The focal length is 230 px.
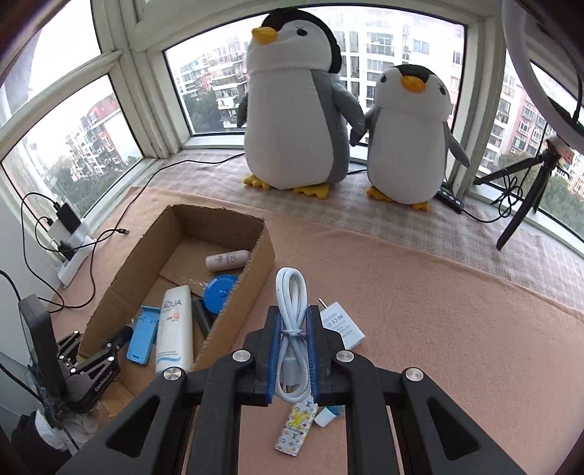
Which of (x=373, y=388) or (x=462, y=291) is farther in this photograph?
(x=462, y=291)

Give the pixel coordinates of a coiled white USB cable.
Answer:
[290,293]

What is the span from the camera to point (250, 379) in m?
0.067

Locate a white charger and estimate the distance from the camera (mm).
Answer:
[341, 324], 200 mm

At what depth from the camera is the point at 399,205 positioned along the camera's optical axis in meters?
0.326

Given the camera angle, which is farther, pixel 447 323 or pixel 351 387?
pixel 447 323

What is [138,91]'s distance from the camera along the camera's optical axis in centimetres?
38.8

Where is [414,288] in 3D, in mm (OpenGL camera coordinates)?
(144, -58, -234)

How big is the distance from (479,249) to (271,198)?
34.5cm

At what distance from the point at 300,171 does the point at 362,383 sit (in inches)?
12.25

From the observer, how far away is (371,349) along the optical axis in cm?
19.9

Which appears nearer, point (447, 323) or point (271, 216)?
point (447, 323)

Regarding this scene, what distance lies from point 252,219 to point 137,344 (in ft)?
0.698

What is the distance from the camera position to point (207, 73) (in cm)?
40.1

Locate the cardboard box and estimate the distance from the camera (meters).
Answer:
(252,285), 0.223 meters

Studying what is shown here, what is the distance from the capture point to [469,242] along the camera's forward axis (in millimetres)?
267

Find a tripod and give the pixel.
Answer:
[531, 198]

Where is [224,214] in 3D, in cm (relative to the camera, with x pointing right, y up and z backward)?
(-7.9, 2.8, -25.9)

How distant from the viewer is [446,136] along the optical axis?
22.8cm

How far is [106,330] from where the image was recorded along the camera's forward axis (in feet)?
0.660

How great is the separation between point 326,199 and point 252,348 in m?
0.295
